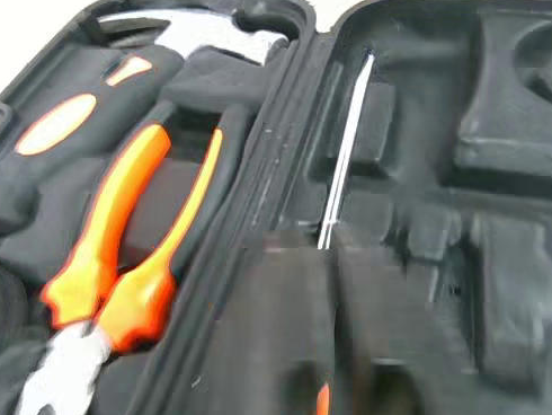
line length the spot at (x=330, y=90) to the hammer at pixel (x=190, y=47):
7.6 centimetres
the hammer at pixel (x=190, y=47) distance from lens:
21.2 centimetres
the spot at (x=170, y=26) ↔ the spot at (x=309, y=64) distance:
8.2 centimetres
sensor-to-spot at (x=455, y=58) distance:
19.1 centimetres
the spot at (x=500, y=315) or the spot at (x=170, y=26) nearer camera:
the spot at (x=500, y=315)
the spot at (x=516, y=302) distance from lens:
12.3 centimetres
